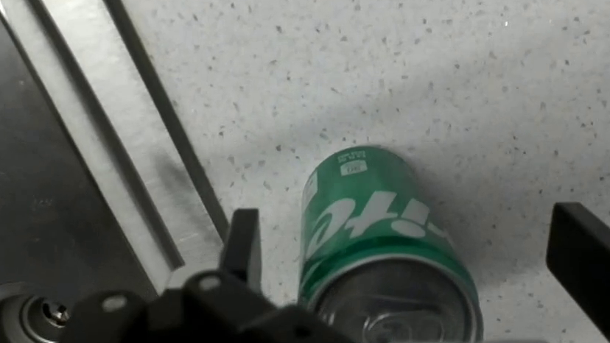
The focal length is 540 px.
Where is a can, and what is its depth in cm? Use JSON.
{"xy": [388, 286], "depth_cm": 15.5}
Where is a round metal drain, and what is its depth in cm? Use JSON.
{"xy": [12, 323], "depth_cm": 46.0}
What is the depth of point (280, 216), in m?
0.264
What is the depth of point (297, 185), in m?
0.260
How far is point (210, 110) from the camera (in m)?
0.248
